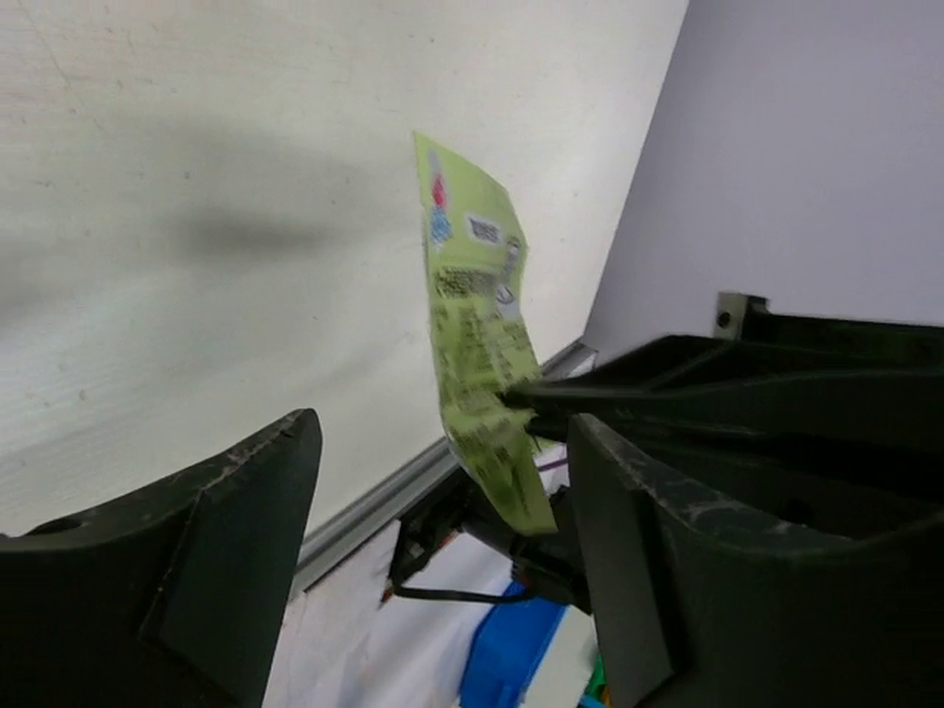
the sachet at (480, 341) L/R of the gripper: right
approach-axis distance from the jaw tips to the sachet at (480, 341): 0.9 inches
